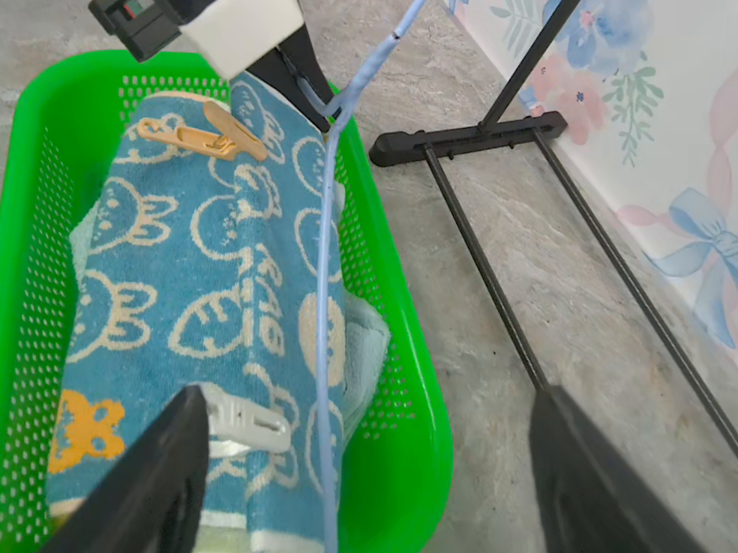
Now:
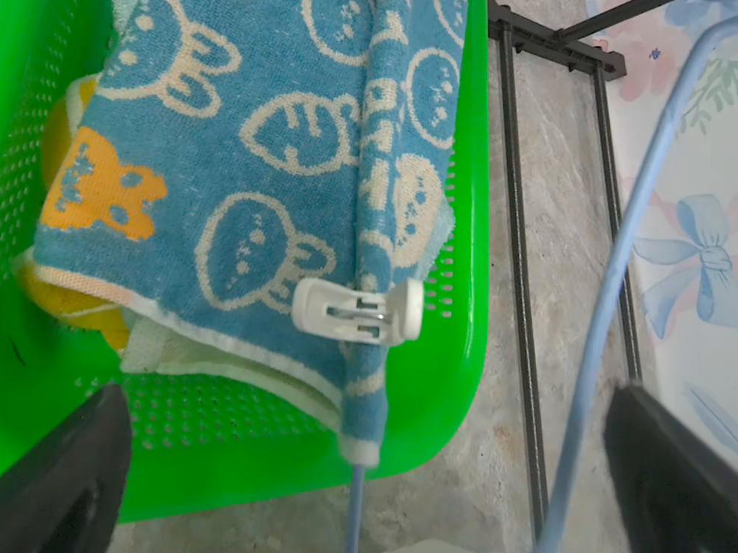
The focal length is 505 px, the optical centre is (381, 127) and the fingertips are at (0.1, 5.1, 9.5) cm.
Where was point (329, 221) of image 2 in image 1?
[249, 379]
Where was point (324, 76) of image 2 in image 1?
[220, 274]
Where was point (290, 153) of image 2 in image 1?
[208, 342]
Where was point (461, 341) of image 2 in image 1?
[428, 434]
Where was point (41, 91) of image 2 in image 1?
[44, 377]
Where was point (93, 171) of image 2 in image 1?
[74, 419]
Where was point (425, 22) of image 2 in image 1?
[295, 192]
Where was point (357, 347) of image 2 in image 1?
[243, 460]
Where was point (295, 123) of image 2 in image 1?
[206, 318]
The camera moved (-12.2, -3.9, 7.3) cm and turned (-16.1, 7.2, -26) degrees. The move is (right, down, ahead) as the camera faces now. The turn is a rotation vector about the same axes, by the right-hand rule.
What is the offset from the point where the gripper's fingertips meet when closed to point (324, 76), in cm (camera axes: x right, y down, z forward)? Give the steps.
Same point in image 1: (220, 274)
Lens distortion: small
Corrected for the turn = (220, 274) rotated by (16.1, -7.2, 26) degrees = (134, 35)
Disparity in x = 134 - 324 = -190 px
Pixels from centre = 134 - 381 = -247 px
Depth = (focal length × move right - pixels from centre × move ahead) / disparity = (505 × (-12.2) - (-247) × 7.3) / (-190) = (-6161 - (-1803.1)) / (-190) = -4357.9 / (-190) = 22.9 cm
Right of the camera = (x - centre x) × depth / focal length = (324 - 381) × 22.9 / 505 = -2.6 cm
Down from the camera = (y - centre y) × depth / focal length = (76 - 127) × 22.9 / 505 = -2.3 cm
From the fingertips = (right, down, depth) - fingertips = (-2.6, -2.3, 22.9) - (0.1, 5.1, 9.5) = (-2.7, -7.4, 13.4) cm
Is that point where the fingertips would close? no
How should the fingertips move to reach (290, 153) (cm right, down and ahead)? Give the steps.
Same point in image 1: (208, 342)
Lens distortion: small
Corrected for the turn = (208, 342) rotated by (16.1, -7.2, 26) degrees = (99, 91)
Disparity in x = 99 - 290 = -191 px
Pixels from centre = 99 - 381 = -282 px
Depth = (focal length × move right - pixels from centre × move ahead) / disparity = (505 × (-12.2) - (-282) × 7.3) / (-191) = (-6161 - (-2058.6)) / (-191) = -4102.4 / (-191) = 21.5 cm
Right of the camera = (x - centre x) × depth / focal length = (290 - 381) × 21.5 / 505 = -3.9 cm
Down from the camera = (y - centre y) × depth / focal length = (153 - 127) × 21.5 / 505 = 1.1 cm
From the fingertips = (right, down, depth) - fingertips = (-3.9, 1.1, 21.5) - (0.1, 5.1, 9.5) = (-4.0, -4.0, 12.0) cm
Is that point where the fingertips would close? no
